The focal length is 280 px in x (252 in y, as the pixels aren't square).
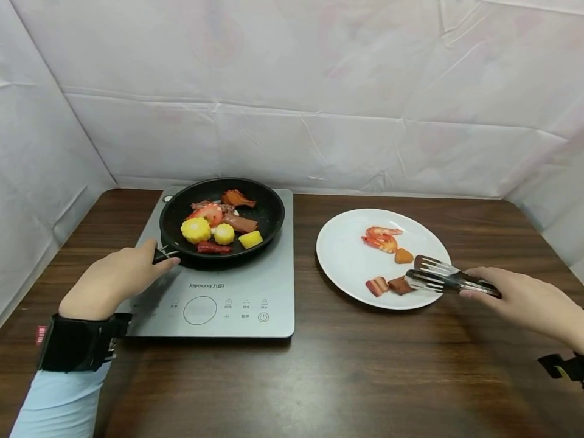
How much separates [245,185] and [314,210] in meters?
0.195

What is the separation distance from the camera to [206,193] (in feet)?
1.802

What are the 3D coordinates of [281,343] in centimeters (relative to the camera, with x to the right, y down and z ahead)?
(-1.5, 20.9, 42.7)

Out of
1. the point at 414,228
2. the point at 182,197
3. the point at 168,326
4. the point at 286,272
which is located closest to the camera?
the point at 168,326

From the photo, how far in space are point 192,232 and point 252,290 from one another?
5.78 inches

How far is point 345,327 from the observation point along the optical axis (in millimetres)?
449

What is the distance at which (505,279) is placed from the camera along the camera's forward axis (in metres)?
0.390

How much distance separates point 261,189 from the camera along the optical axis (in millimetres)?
542

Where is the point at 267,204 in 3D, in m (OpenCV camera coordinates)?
(-0.047, -0.030, 0.535)

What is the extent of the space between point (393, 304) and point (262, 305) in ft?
0.719

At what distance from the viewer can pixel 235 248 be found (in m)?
0.475

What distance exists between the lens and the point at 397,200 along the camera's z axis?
2.423ft

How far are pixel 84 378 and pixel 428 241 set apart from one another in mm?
541

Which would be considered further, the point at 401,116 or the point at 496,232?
the point at 496,232

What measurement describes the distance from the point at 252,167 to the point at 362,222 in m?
0.264

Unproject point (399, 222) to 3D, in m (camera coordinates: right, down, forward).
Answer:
(0.223, 0.008, 0.585)

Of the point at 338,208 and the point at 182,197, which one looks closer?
the point at 182,197

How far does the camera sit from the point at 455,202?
720 mm

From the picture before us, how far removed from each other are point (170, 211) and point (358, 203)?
434mm

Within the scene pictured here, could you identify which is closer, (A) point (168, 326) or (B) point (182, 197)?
(A) point (168, 326)

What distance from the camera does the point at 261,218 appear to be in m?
0.539

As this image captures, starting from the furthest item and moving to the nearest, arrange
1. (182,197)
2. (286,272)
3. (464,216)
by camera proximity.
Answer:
1. (464,216)
2. (182,197)
3. (286,272)

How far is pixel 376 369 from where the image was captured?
407 mm
